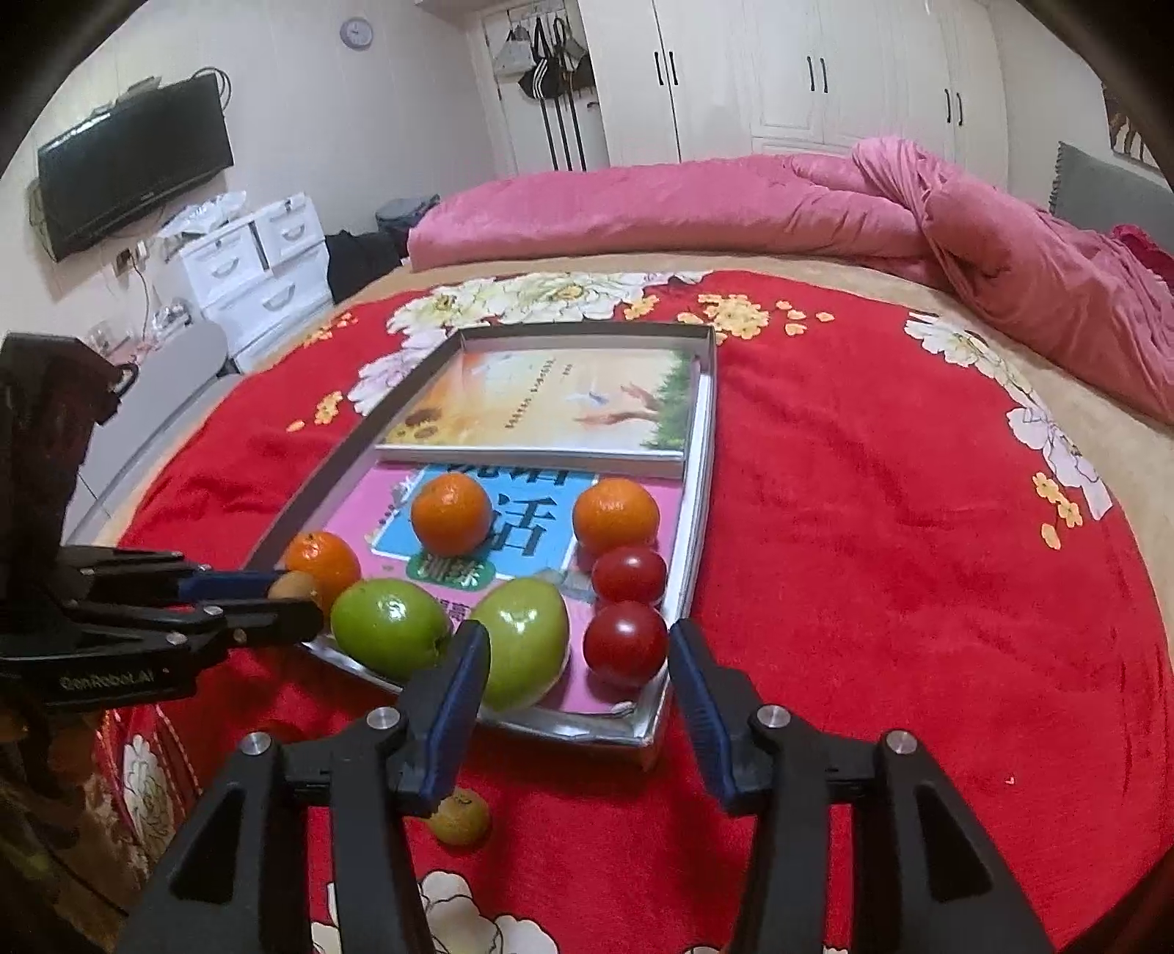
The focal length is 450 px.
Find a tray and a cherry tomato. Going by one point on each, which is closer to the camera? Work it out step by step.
Tray: at (360, 492), depth ≈ 27.3 cm
Cherry tomato: at (625, 574), depth ≈ 17.4 cm
Comparison: 17.4 < 27.3
Closer to the camera: cherry tomato
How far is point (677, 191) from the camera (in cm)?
57.8
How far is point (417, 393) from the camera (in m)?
0.333
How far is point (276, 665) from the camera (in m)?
0.188
